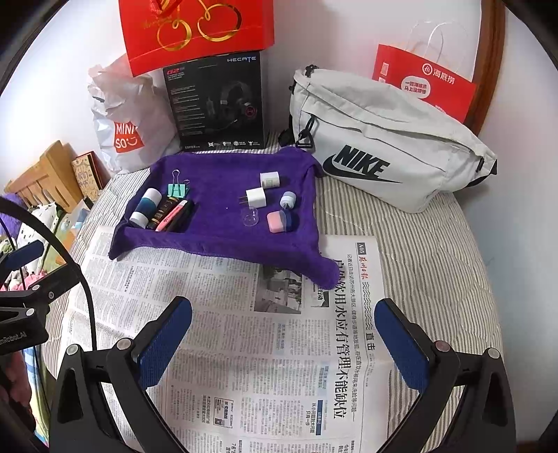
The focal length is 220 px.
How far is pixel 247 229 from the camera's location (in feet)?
1.079

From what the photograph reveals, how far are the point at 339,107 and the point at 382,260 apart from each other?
26.3cm

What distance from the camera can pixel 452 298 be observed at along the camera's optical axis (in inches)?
10.10

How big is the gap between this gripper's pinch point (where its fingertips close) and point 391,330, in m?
0.067

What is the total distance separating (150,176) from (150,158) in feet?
0.309

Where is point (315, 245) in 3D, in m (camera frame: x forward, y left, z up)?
(0.286, -0.043, -0.012)

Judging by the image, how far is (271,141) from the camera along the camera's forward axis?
0.493 meters

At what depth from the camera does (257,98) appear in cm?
36.5

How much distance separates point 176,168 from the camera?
409mm

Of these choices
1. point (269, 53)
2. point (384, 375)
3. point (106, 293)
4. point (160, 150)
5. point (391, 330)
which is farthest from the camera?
point (160, 150)

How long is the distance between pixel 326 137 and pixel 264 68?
21.0 centimetres

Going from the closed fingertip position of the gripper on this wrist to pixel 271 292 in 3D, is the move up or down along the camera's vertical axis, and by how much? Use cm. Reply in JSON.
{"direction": "down", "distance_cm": 3.6}

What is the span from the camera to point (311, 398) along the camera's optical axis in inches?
7.60

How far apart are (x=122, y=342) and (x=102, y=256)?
14.39 inches

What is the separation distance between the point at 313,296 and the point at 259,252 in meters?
0.091

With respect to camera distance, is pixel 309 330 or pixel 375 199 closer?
pixel 309 330

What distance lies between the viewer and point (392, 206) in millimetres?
370

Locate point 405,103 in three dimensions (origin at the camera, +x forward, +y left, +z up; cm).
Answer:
(27.8, -21.3, 23.4)

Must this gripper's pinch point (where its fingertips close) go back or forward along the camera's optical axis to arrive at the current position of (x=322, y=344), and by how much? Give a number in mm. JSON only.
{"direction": "forward", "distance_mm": 101}

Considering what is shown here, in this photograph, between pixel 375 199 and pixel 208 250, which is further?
pixel 375 199

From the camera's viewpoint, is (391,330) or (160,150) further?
(160,150)

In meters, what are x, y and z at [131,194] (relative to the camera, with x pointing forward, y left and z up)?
(0.394, 0.347, 0.096)

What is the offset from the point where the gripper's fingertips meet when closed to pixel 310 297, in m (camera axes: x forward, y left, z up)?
(0.142, -0.034, -0.042)

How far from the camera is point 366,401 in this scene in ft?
0.610

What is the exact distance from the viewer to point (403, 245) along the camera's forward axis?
0.316 meters

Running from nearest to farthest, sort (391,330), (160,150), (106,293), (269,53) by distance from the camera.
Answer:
(391,330) → (106,293) → (269,53) → (160,150)

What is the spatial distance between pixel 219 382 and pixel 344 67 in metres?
0.622
